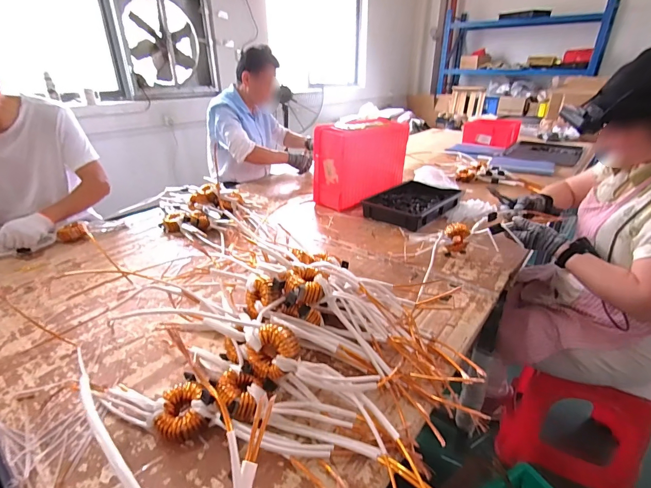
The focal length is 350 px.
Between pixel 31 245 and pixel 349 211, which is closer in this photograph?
pixel 31 245

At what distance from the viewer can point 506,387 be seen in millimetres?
1207

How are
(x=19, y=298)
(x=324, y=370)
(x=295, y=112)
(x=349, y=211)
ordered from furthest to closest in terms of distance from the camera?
(x=295, y=112)
(x=349, y=211)
(x=19, y=298)
(x=324, y=370)

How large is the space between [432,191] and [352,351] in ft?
3.204

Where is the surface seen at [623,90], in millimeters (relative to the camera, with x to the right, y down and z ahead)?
(607, -313, 713)

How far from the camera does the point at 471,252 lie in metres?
1.017

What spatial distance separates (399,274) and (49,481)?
739 millimetres

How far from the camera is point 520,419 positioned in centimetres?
113.1

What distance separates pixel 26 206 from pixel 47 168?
147 mm

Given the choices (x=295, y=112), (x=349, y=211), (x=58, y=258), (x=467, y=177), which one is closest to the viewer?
(x=58, y=258)

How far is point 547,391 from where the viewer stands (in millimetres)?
1054

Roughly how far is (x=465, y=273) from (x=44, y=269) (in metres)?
1.116

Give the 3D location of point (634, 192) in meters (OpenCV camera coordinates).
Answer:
(0.709, -0.118, 0.804)

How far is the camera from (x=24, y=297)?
2.683 feet

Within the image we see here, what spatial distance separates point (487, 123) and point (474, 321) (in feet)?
6.378

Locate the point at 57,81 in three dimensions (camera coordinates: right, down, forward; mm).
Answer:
(-1679, -1018, 2193)

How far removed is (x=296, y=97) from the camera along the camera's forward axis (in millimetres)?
2690

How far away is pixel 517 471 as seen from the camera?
0.816m

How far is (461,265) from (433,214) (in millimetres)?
300

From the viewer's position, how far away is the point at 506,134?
2169 millimetres

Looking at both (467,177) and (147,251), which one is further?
(467,177)

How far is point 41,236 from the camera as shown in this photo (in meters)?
1.019
